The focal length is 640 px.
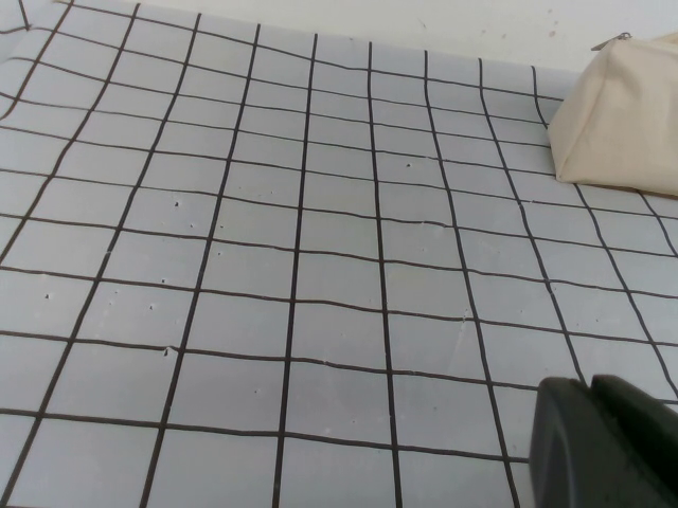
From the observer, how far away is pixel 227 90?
58.0 cm

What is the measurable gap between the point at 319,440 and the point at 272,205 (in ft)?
0.644

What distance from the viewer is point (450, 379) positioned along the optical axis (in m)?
0.372

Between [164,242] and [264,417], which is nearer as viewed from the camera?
[264,417]

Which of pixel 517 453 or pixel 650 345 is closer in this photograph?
pixel 517 453

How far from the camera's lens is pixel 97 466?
0.979ft

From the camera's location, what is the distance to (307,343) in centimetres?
37.3

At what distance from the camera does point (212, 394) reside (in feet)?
1.107

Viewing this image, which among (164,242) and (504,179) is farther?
(504,179)

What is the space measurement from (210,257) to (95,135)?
0.522ft

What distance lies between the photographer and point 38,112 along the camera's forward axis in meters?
0.504

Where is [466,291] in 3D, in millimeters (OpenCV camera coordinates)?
(89, 20, 431)

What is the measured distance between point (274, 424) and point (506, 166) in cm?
33.9

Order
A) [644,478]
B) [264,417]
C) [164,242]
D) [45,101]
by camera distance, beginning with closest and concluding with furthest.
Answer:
[644,478], [264,417], [164,242], [45,101]

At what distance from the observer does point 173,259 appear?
407 millimetres

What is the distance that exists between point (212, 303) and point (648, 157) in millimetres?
378

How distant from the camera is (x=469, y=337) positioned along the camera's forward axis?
0.400 metres

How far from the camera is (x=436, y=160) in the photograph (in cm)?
54.9

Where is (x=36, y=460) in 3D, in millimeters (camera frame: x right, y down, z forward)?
(-137, 91, 296)

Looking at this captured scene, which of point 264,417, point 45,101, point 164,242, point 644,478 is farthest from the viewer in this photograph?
point 45,101

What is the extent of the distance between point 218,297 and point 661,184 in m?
0.391

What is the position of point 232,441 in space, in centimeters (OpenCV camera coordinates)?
(-5.1, 8.9, 31.8)

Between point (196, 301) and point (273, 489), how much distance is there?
0.129m
